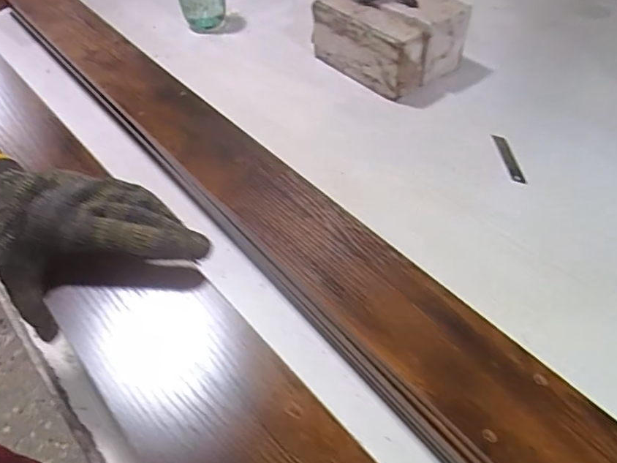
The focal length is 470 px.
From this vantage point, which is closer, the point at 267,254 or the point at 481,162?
the point at 267,254

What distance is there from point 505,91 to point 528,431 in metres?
0.55

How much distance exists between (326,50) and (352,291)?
1.705 feet

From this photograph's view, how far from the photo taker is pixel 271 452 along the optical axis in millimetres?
265

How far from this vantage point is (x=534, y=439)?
0.37 m

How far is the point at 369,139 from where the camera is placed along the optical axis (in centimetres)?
71.1

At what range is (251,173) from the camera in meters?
0.58

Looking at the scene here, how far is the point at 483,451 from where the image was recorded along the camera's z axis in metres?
0.37

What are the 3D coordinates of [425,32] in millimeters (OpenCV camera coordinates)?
(175, -298, 722)

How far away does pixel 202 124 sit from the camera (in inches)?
25.47

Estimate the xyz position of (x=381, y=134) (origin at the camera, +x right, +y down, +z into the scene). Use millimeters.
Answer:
(109, -146, 717)

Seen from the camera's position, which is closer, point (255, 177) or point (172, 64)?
point (255, 177)

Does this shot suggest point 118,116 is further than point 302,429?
Yes

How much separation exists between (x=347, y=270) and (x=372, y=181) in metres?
0.22

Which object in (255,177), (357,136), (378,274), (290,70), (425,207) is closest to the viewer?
(378,274)

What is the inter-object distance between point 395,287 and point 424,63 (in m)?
0.43

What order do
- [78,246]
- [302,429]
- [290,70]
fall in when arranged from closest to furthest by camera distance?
[302,429]
[78,246]
[290,70]

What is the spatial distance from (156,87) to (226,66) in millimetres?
226

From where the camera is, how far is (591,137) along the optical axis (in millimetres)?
685

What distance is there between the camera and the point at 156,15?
3.318ft

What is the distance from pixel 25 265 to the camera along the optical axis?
1.074 ft

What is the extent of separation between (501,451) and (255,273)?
31.4cm

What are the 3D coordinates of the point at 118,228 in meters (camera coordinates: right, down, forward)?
(-0.135, -0.002, 0.330)
